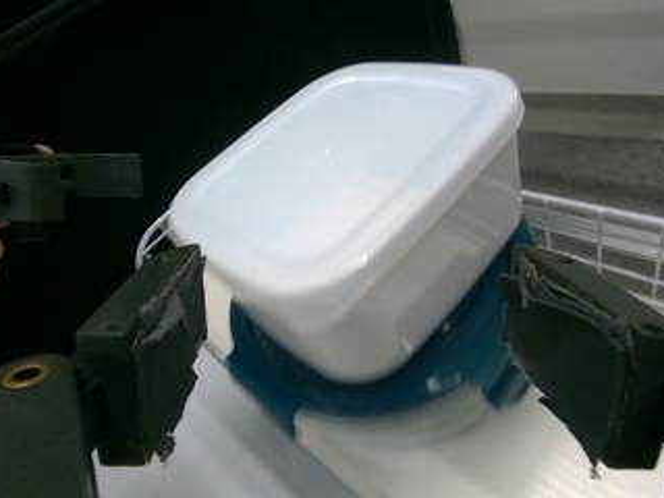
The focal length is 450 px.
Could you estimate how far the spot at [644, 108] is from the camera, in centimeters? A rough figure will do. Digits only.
171

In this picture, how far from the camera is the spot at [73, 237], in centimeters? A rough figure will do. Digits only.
108

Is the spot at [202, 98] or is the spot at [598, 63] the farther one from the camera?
spot at [598, 63]

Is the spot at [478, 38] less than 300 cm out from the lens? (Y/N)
Y

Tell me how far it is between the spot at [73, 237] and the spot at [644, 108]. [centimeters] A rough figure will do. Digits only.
196

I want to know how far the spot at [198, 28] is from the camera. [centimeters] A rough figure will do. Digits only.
115

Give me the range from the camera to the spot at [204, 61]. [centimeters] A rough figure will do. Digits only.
120

